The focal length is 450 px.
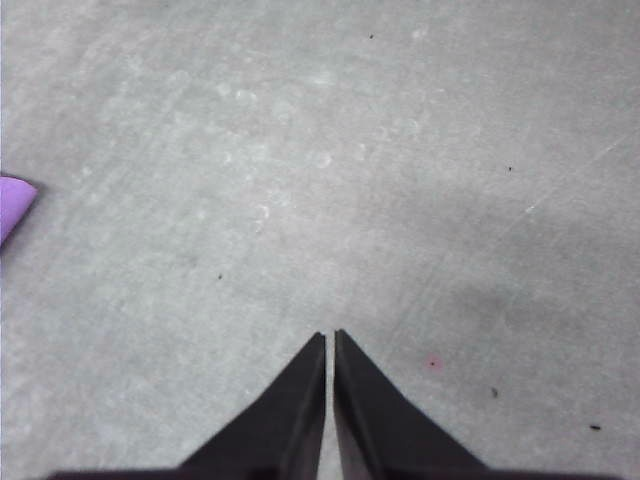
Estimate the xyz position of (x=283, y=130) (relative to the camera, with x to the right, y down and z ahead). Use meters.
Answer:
(-0.037, -0.088, 0.369)

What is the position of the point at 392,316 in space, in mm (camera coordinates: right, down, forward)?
(41, 50, 291)

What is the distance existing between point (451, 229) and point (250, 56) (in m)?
0.24

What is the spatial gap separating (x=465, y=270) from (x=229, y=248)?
16.8 centimetres

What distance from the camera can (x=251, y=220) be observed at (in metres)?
0.34

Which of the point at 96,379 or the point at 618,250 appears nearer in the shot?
the point at 618,250

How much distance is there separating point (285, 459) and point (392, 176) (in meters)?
0.28

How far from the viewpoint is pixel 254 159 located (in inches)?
14.30

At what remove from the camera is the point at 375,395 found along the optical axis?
88 millimetres

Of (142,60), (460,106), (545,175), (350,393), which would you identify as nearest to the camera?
(350,393)

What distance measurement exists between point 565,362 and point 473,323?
54 mm

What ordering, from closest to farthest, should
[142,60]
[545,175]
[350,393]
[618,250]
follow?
[350,393] → [618,250] → [545,175] → [142,60]

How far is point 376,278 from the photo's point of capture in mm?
303

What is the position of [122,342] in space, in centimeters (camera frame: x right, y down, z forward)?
(-14.5, 7.3, 32.1)

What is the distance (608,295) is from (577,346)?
0.04 meters

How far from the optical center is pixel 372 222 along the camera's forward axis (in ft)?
1.05

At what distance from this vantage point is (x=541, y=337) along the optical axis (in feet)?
0.88

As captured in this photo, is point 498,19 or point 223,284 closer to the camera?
point 223,284

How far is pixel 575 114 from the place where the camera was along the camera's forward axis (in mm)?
323

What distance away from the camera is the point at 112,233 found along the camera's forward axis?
361 millimetres

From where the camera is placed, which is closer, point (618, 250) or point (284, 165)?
point (618, 250)

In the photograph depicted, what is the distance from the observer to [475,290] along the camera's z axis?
287mm

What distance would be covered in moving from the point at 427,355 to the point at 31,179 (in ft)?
1.20
